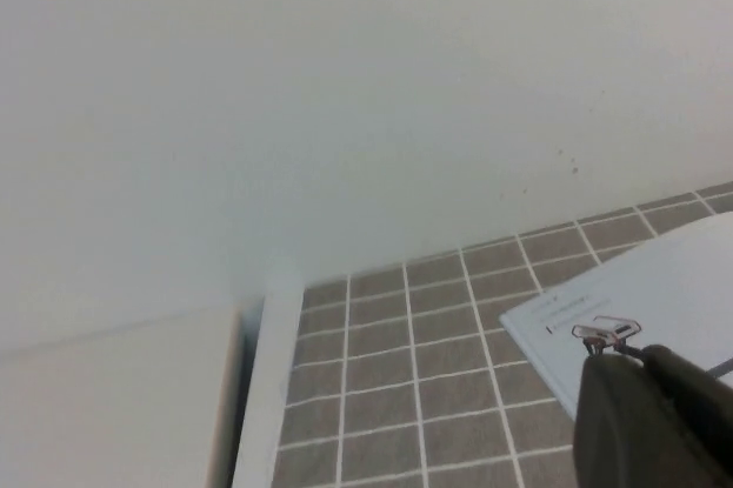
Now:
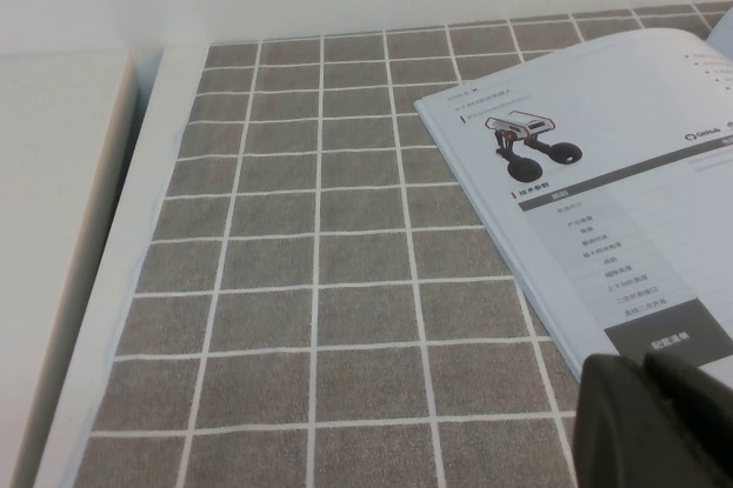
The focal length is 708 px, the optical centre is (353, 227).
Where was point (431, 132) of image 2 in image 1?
[520, 346]
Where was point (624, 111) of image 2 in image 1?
[708, 301]
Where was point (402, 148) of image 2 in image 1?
[495, 367]
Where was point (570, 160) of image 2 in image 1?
hidden
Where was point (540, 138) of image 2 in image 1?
[629, 342]
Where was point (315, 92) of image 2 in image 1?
[405, 319]
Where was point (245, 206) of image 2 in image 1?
[353, 447]
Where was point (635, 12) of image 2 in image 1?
[700, 194]
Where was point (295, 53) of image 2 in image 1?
[382, 283]
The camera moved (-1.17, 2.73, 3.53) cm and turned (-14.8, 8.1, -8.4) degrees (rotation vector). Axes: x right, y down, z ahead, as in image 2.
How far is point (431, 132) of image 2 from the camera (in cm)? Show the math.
Match in image 1: (520, 346)
Lens distortion: small
Without the rotation = (520, 346) rotated by (14.8, -8.1, 8.4) degrees = (410, 177)
Shift in y = 177 - 132 = 45 px
Pixels from centre = 177 - 227 = -50 px
Depth = (focal length · move down - pixels from centre · move ahead) / shift = (708 · 2.73 - (-50) · 3.53) / 45 = (1932.84 - (-176.5)) / 45 = 2109.34 / 45 = 46.9 cm
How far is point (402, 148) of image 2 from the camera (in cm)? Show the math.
Match in image 1: (495, 367)
Lens distortion: small
Without the rotation = (495, 367) rotated by (14.8, -8.1, 8.4) degrees = (383, 193)
Shift in y = 193 - 148 = 45 px
Pixels from centre = 193 - 227 = -34 px
Depth = (focal length · move down - pixels from centre · move ahead) / shift = (708 · 2.73 - (-34) · 3.53) / 45 = (1932.84 - (-120.02)) / 45 = 2052.86 / 45 = 45.6 cm
